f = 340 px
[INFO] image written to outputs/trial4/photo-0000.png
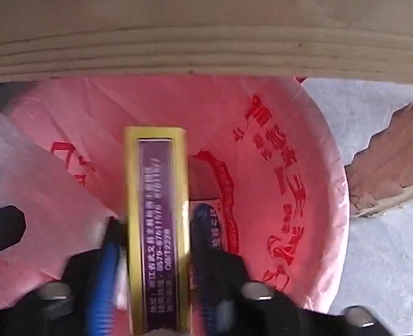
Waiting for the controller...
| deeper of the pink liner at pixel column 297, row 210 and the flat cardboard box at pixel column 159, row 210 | the pink liner |
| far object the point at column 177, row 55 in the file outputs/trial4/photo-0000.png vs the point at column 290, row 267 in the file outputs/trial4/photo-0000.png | the point at column 290, row 267 in the file outputs/trial4/photo-0000.png |
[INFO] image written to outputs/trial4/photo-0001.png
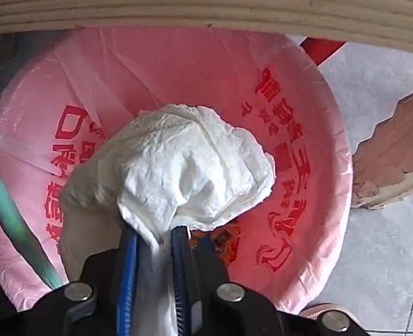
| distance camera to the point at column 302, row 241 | 200 mm |
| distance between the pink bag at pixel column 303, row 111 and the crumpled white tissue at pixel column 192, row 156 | 143 mm |
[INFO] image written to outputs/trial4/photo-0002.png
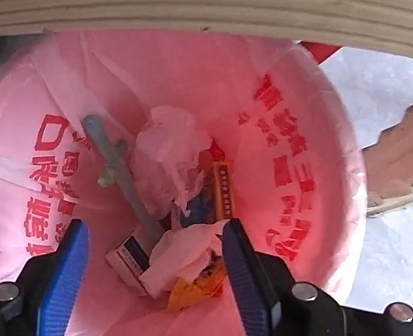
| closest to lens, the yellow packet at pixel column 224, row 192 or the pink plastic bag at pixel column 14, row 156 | the pink plastic bag |
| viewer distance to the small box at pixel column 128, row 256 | 353 mm |
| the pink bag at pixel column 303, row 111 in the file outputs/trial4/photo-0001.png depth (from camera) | 226 mm |
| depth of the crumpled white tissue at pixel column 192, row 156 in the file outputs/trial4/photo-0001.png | 107 mm |
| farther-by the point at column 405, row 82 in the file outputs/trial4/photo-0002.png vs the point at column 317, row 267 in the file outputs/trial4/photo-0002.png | 298 mm |
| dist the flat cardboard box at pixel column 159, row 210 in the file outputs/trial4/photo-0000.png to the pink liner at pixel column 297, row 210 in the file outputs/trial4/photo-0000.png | 163 mm |
